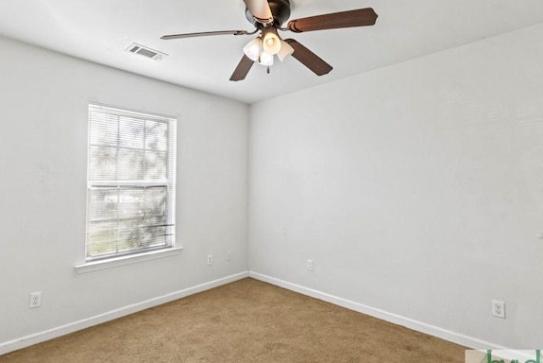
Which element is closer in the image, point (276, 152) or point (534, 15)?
point (534, 15)

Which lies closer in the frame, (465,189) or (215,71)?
(465,189)

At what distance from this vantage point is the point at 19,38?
2330 mm

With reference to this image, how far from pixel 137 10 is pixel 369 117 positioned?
2262 millimetres

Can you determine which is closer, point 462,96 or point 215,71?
point 462,96

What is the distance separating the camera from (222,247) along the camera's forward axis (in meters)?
3.96

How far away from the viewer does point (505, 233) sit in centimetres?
239

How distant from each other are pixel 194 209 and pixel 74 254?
134cm

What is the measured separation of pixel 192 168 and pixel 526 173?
3145 mm

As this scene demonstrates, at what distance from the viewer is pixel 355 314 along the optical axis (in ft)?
10.2

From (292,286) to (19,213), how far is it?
2.89 meters

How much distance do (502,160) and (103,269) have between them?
11.8ft

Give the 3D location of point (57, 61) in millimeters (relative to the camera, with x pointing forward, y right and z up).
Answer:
(2581, -1871, 1041)

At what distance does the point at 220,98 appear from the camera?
13.0ft

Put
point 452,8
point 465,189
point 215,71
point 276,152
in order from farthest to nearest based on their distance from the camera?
point 276,152 > point 215,71 > point 465,189 > point 452,8

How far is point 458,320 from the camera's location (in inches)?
101

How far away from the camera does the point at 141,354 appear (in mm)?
2267

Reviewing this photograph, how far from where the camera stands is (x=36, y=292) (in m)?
2.42

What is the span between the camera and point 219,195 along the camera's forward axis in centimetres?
394

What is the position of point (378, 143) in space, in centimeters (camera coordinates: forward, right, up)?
(307, 106, 38)

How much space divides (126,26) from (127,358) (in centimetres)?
247

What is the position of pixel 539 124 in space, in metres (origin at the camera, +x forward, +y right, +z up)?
(2.28, 1.94, 0.41)

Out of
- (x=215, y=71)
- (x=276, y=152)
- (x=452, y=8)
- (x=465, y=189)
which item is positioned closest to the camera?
(x=452, y=8)
